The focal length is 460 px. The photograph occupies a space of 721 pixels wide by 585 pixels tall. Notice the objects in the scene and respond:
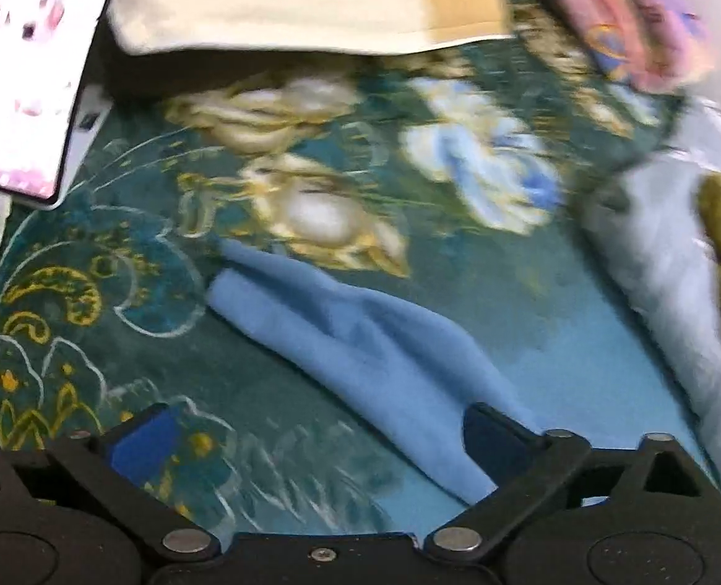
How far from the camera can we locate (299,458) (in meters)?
0.244

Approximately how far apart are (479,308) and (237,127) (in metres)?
0.232

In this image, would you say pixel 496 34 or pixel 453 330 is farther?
pixel 496 34

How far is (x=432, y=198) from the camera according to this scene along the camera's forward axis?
1.249 feet

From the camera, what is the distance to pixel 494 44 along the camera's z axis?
0.561 meters

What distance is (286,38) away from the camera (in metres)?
0.263

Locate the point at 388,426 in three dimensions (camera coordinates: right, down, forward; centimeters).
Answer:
(1.7, 7.9, 26.6)

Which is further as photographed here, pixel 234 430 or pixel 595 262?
pixel 595 262

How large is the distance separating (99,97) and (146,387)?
222 millimetres

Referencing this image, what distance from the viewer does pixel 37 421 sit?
190mm

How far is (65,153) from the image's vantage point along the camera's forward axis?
0.688 ft

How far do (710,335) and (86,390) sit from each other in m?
0.525

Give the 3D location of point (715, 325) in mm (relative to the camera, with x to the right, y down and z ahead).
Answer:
(366, 33, 371)

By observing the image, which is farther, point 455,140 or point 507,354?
point 455,140

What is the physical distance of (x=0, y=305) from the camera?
0.203 meters

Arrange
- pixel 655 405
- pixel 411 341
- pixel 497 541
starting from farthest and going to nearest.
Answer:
pixel 655 405
pixel 411 341
pixel 497 541

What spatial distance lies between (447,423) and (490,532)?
9.03 inches

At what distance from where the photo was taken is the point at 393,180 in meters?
0.372

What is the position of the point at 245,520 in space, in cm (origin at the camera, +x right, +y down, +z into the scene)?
(-5.8, 12.0, 21.6)

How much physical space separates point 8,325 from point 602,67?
0.932m

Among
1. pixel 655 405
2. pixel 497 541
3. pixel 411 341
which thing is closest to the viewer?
pixel 497 541

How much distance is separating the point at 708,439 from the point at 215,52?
1.991 ft

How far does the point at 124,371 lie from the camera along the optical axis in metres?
0.225
